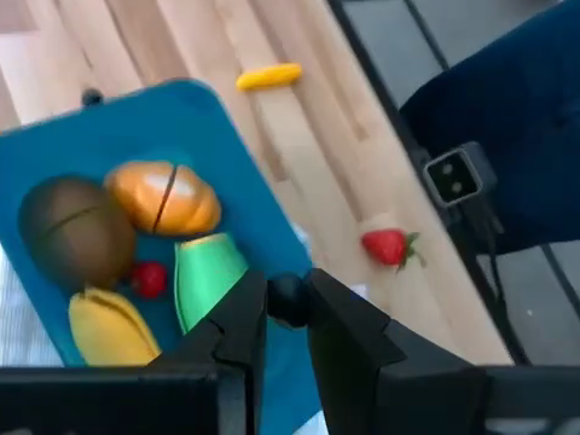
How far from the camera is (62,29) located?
0.936 ft

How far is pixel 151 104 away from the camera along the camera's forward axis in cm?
21.0

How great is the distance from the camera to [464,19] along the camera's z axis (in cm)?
222.8

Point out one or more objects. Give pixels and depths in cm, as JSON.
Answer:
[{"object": "dark berry", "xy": [286, 296], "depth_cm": 9.8}]

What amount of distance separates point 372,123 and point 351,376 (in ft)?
1.176

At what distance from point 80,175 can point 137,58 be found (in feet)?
0.480

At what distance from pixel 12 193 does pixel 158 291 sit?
92 mm

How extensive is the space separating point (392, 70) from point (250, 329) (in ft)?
6.325

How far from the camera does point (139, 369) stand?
0.035 meters

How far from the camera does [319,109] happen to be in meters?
0.376

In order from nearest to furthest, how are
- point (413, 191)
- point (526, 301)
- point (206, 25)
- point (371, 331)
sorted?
point (371, 331) → point (206, 25) → point (413, 191) → point (526, 301)

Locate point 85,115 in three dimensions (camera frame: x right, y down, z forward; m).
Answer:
(-0.103, -0.051, 0.188)

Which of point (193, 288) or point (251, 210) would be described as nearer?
point (193, 288)

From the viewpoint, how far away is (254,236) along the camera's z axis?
0.244m

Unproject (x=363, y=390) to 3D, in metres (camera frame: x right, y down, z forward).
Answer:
(0.012, 0.029, 0.066)

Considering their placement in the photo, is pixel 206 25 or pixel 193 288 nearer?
pixel 193 288

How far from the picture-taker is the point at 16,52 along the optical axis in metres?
0.264

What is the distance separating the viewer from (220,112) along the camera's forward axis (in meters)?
0.223
